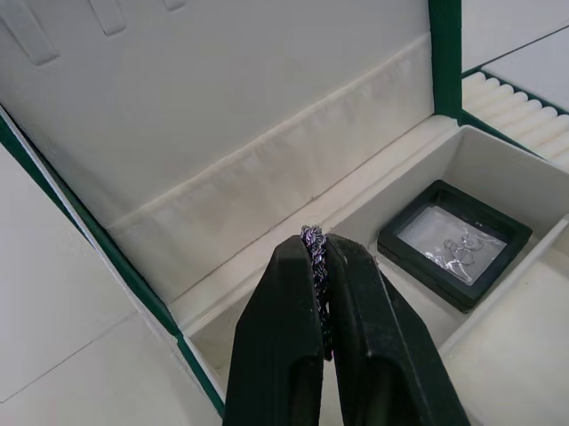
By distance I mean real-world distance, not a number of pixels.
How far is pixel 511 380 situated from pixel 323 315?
0.601ft

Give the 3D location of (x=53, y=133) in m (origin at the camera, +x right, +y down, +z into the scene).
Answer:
(-0.088, -0.029, 0.131)

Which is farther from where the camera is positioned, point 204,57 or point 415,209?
point 415,209

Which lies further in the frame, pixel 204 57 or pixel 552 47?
pixel 552 47

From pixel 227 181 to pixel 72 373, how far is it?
18.6cm

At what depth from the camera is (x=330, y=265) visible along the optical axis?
8.4 cm

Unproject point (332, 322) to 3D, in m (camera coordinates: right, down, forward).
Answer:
(0.011, 0.026, 0.081)

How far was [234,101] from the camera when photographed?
0.169 m

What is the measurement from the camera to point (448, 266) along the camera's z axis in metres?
0.237

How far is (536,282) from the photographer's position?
0.761 feet

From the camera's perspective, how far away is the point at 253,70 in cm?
17.0

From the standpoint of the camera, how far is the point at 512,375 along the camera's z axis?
0.202 m

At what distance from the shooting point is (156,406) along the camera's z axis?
22.0cm

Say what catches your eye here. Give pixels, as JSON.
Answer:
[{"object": "chain", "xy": [313, 243]}]

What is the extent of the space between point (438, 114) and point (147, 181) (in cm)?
20.9

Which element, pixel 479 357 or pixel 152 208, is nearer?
pixel 152 208

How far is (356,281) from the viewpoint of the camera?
0.072 metres

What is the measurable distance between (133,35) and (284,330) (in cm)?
12.9
